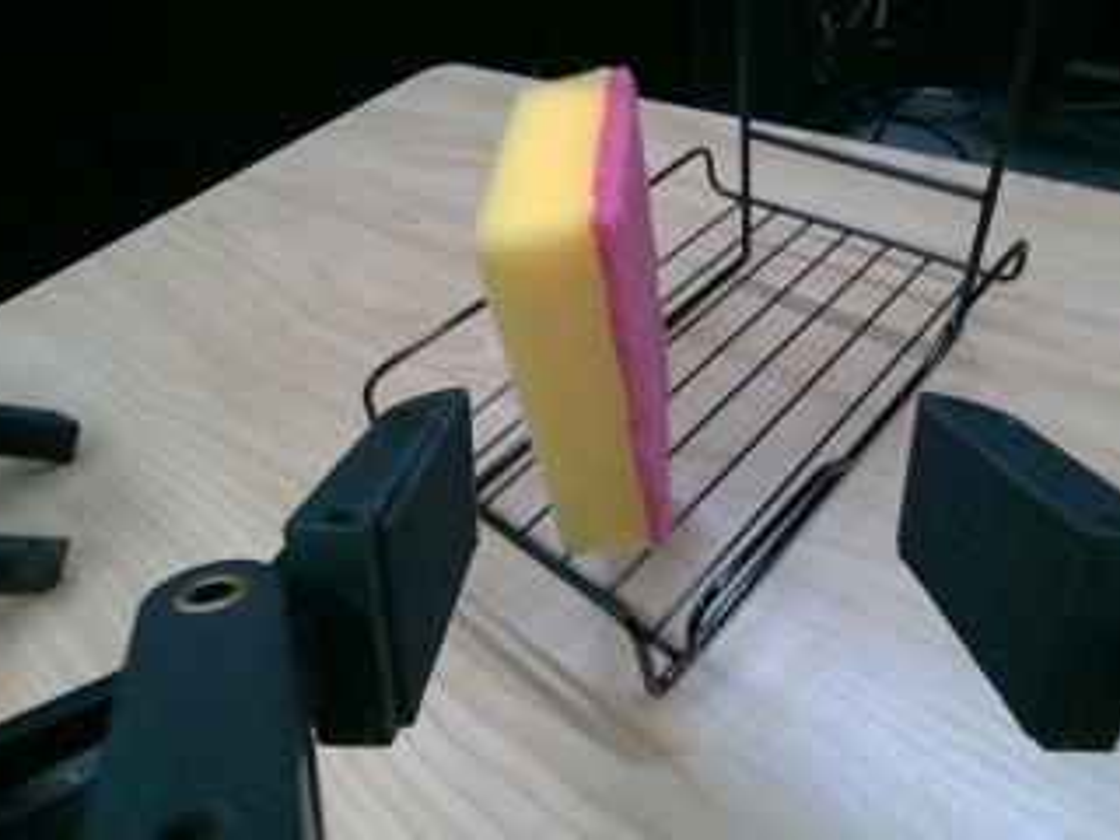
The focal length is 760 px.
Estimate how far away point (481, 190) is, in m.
0.455
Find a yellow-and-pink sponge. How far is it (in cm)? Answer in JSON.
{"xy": [579, 316], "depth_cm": 15.4}
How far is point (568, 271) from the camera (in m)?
0.147
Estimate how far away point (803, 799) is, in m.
0.199
